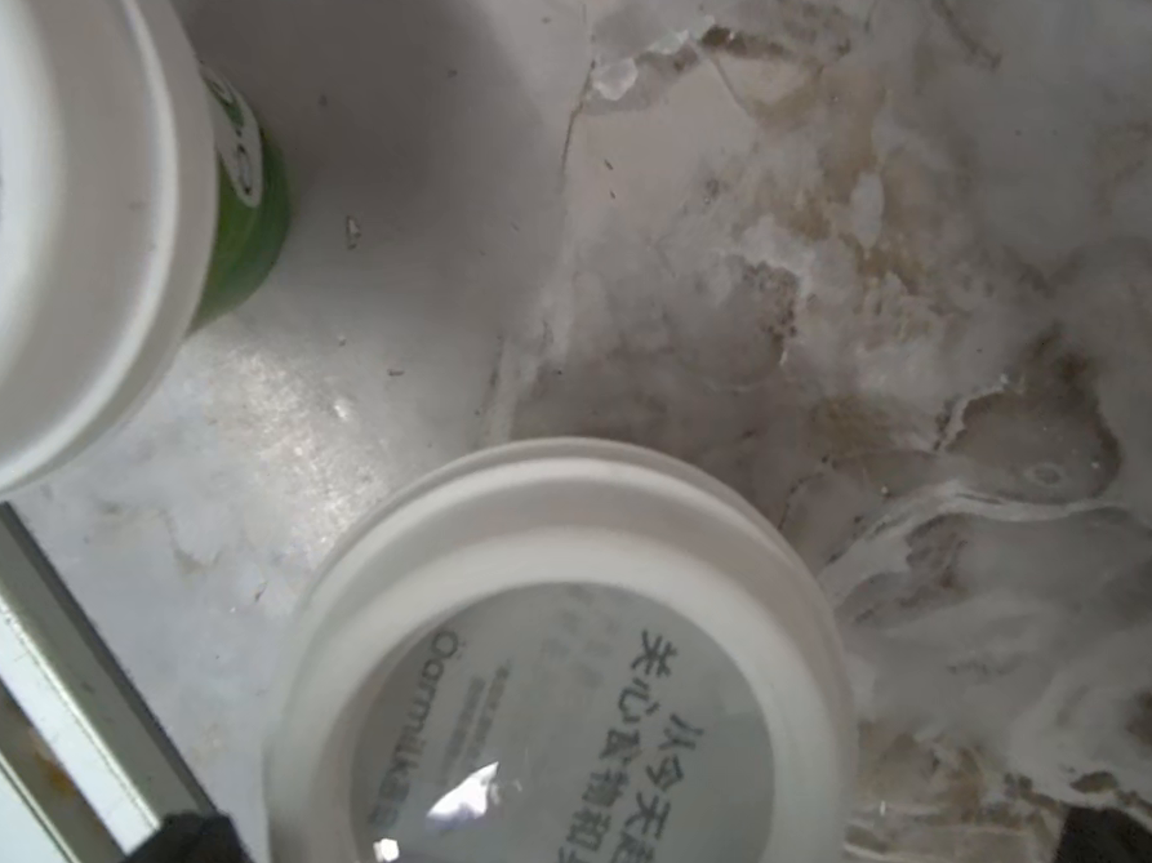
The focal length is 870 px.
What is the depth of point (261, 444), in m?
0.166
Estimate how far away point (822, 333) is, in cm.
17.3
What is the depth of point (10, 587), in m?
0.167
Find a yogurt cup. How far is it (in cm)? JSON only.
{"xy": [559, 768], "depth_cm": 10.8}
